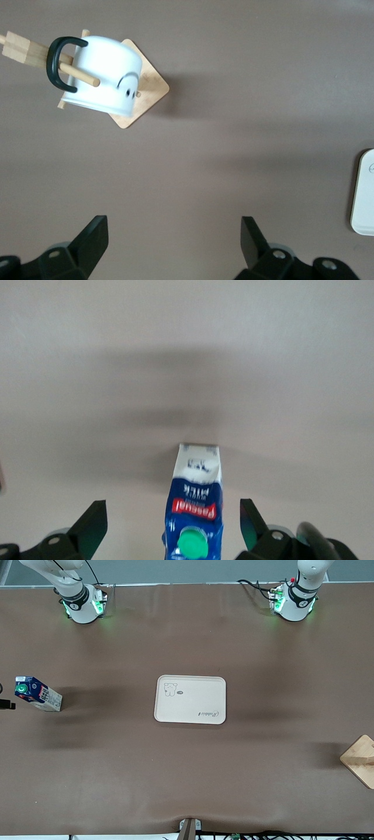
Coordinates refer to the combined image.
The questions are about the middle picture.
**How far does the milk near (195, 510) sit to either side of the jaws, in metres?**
0.020 to the right

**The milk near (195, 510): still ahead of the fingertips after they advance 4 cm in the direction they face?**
yep

